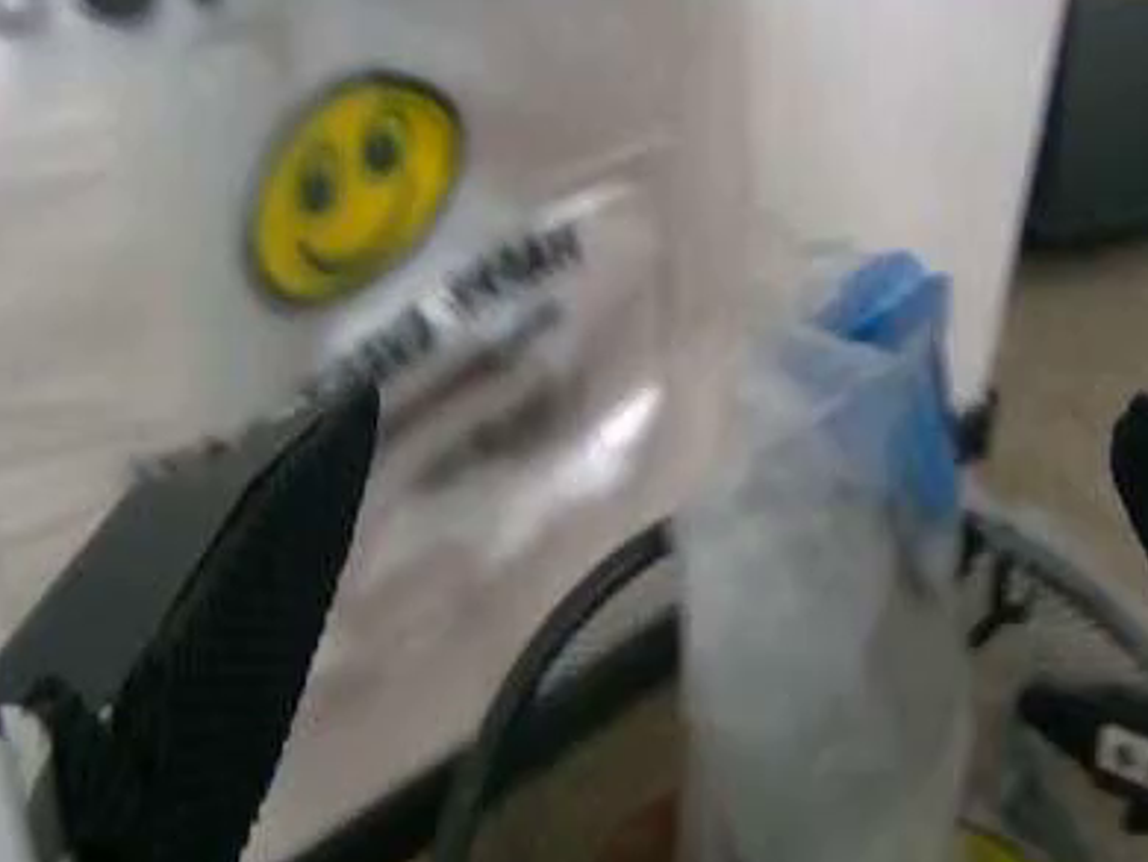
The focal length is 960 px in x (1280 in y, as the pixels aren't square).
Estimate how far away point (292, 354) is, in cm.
37.0
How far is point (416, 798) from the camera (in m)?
0.598
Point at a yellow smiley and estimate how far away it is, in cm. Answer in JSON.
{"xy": [360, 169], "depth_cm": 38.7}
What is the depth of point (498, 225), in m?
0.446
